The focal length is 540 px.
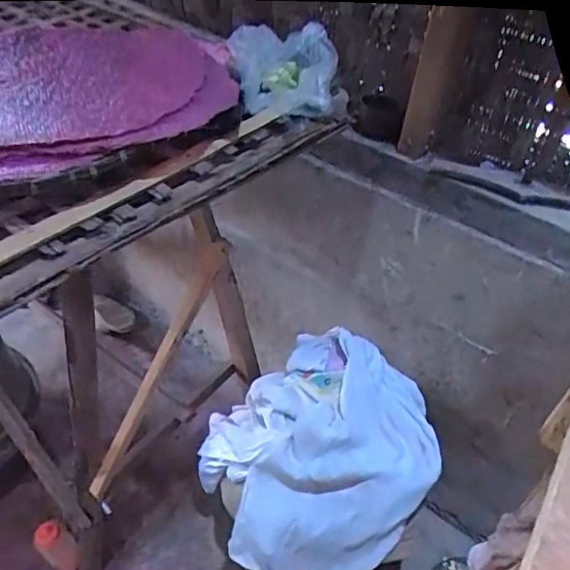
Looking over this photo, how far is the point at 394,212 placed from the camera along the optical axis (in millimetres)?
1071

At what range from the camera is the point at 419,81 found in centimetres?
87.7

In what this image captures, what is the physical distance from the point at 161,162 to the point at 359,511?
77.5cm

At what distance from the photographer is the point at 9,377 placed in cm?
126.0

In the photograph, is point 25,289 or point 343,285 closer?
point 25,289

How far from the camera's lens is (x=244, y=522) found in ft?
3.57

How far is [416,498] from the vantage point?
103.6 centimetres

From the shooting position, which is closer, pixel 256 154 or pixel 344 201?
pixel 256 154

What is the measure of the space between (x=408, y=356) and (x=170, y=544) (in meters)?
0.72

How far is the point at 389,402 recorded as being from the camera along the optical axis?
3.732ft

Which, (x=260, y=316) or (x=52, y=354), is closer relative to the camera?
(x=260, y=316)

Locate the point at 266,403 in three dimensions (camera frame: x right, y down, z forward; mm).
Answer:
(-39, 247, 1137)

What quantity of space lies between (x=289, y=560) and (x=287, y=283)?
622mm

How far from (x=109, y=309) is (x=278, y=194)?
878mm

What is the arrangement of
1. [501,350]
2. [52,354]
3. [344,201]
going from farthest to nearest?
[52,354] → [344,201] → [501,350]

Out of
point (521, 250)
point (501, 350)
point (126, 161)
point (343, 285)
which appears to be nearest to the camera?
point (126, 161)

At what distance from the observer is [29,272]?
0.48 metres

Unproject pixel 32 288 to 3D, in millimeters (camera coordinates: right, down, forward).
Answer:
(-221, 3, 476)

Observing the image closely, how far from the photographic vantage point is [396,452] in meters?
1.06

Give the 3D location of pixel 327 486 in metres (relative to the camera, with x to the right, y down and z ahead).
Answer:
(0.083, 0.389, 1.052)

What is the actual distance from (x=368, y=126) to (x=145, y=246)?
2.541ft

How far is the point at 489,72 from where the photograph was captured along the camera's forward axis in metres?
0.90

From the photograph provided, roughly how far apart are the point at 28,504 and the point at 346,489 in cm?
71.1
